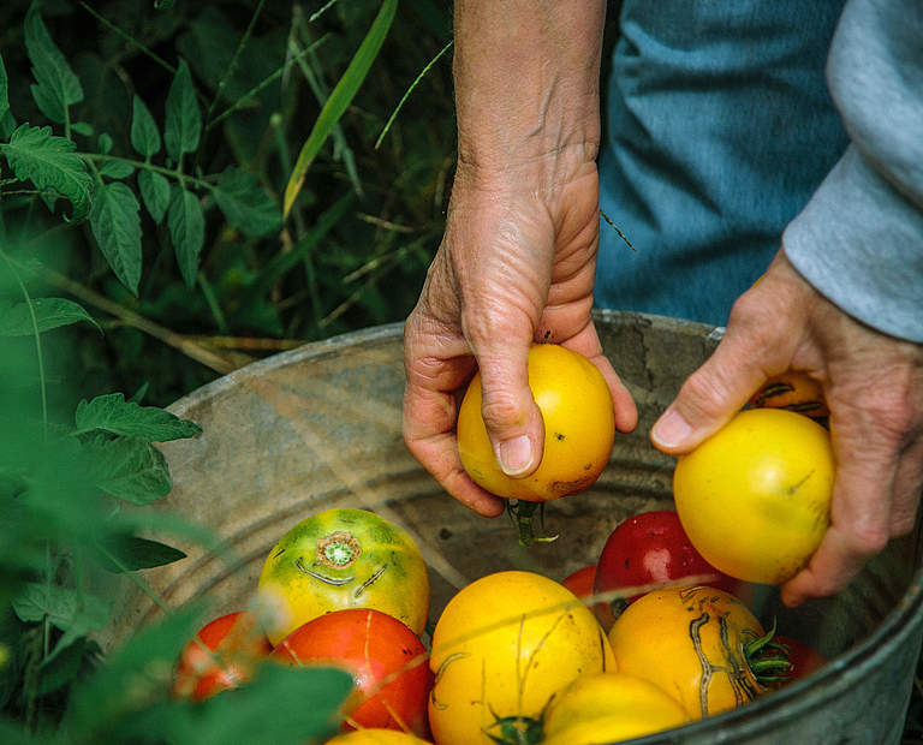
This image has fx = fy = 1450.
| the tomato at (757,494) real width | 7.1 cm |
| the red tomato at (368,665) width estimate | 6.2 cm |
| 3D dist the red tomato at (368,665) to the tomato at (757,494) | 17.7 cm |
